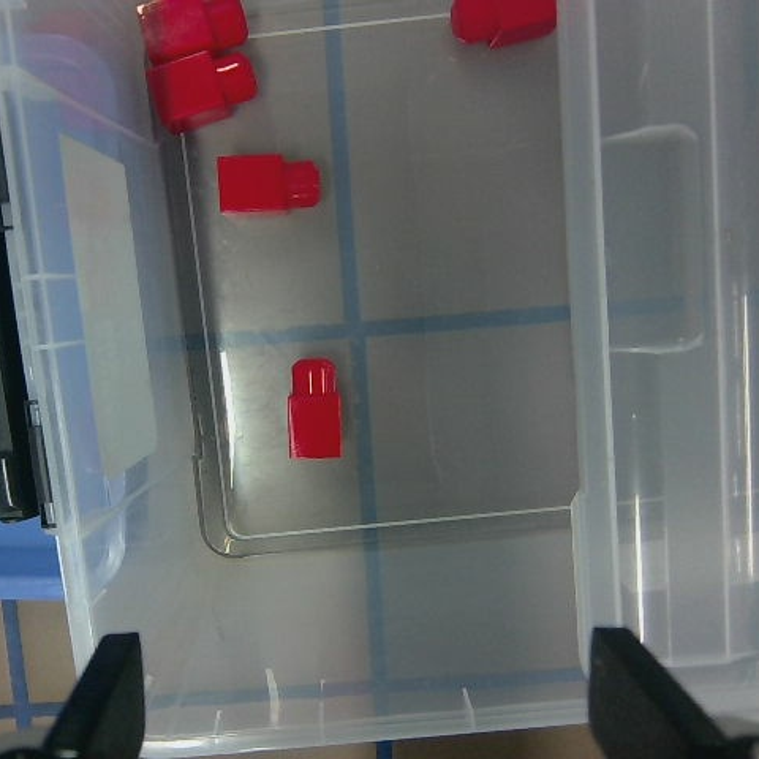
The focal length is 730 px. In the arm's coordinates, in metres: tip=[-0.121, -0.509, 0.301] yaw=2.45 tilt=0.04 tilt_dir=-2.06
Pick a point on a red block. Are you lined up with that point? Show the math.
Red block: at (312, 407)
Where the gripper would land: (333, 447)
Offset right in the image ~ -0.012 m
Offset up in the image ~ 0.024 m
Image right, in the arm's axes = (cos(yaw), sin(yaw)) = (cos(2.45), sin(2.45)) = (-0.770, 0.638)
Image up, in the arm's axes = (-sin(yaw), cos(yaw)) = (-0.638, -0.770)
Move = offset right * image right + offset up * image up = -0.012 * (-0.770, 0.638) + 0.024 * (-0.638, -0.770) = (-0.006, -0.026) m
New position = tip + move = (-0.121, -0.509) + (-0.006, -0.026) = (-0.127, -0.535) m
Distance to move = sqrt((-0.006)**2 + (-0.026)**2) = 0.027 m
Lined up (within 0.02 m)? 0.027 >= 0.02, so no
